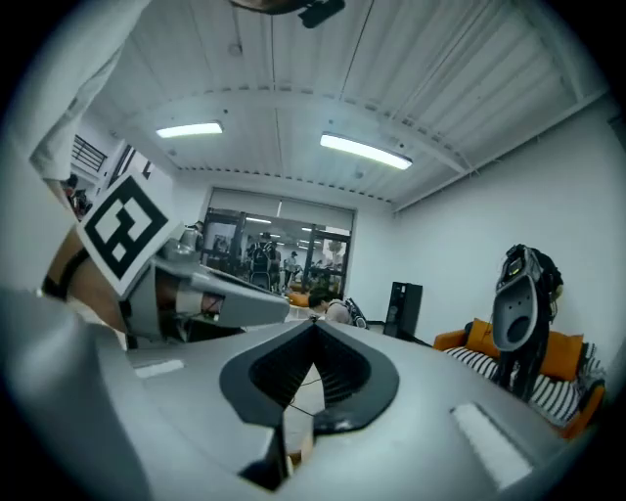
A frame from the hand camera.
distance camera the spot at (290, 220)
11.1 feet.
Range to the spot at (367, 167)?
7.5 feet.
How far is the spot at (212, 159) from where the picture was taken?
8.2 feet.
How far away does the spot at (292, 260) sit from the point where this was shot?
11.0 feet.
